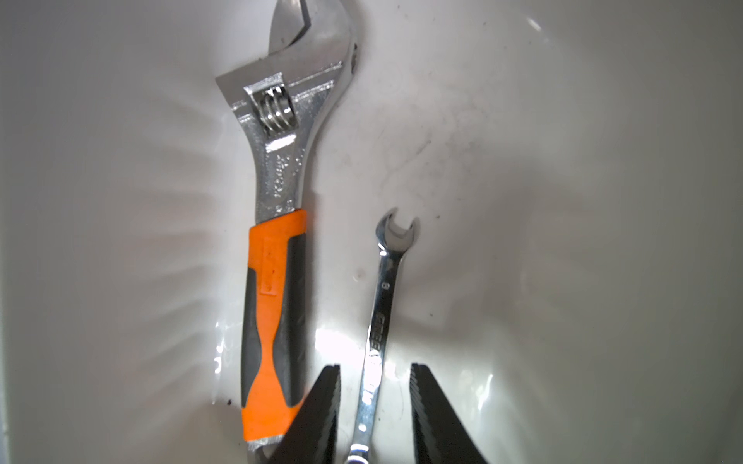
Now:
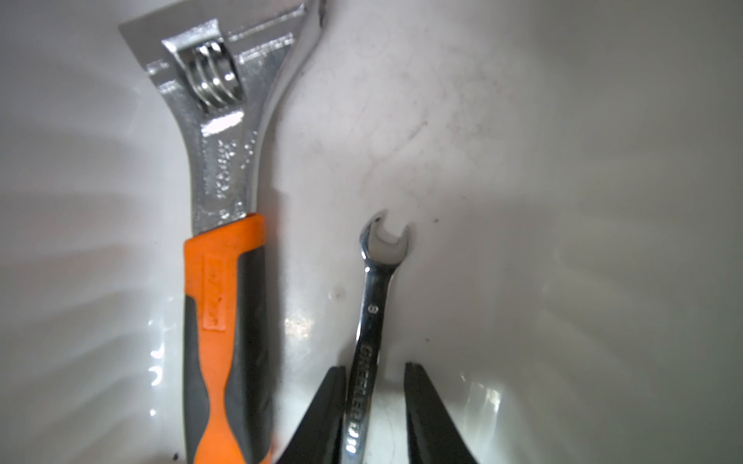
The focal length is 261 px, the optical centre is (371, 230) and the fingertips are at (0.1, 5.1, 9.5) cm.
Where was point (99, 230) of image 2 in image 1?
[186, 219]
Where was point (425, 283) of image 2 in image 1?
[427, 266]
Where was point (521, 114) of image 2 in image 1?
[503, 134]
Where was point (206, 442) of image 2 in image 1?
[257, 383]
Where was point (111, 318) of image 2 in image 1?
[192, 285]
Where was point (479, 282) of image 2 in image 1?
[471, 266]
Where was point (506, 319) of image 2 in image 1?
[493, 296]
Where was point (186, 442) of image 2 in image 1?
[241, 383]
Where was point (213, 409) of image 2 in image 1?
[264, 357]
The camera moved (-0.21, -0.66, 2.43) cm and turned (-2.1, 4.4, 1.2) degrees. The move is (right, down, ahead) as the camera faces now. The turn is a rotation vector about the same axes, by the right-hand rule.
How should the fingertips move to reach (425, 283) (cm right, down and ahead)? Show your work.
Same point in image 1: (427, 266)
Lens distortion: small
With the camera's turn undone = (427, 266) rotated by (2.1, -4.4, -1.2) degrees = (407, 255)
Parallax in y = 255 - 283 = -28 px
Pixels from centre = 255 - 230 = 25 px
Depth = (focal length · move down - pixels from centre · move ahead) / parallax = (261 · (-0.66) - 25 · 2.43) / (-28) = (-172.26 - 60.75) / (-28) = -233.01 / (-28) = 8.3 cm
Right of the camera = (x - centre x) · depth / focal length = (425 - 371) · 8.3 / 261 = 1.7 cm
Down from the camera = (y - centre y) · depth / focal length = (283 - 230) · 8.3 / 261 = 1.7 cm
From the fingertips = (right, down, depth) - fingertips = (1.7, 1.7, 8.3) - (0.1, 5.1, 9.5) = (1.6, -3.4, -1.2) cm
Is that point where the fingertips would close? no
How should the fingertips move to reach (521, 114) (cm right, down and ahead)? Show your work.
Same point in image 1: (503, 134)
Lens distortion: small
With the camera's turn undone = (503, 134) rotated by (2.1, -4.4, -1.2) degrees = (478, 124)
Parallax in x = 478 - 521 = -43 px
Pixels from centre = 478 - 371 = 107 px
Depth = (focal length · move right - pixels from centre · move ahead) / parallax = (261 · (-0.21) - 107 · 2.43) / (-43) = (-54.81 - 260.01) / (-43) = -314.82 / (-43) = 7.3 cm
Right of the camera ≈ 4.2 cm
Down from the camera ≈ -3.0 cm
From the fingertips = (right, down, depth) - fingertips = (4.2, -3.0, 7.3) - (0.1, 5.1, 9.5) = (4.1, -8.1, -2.2) cm
Is that point where the fingertips would close? no
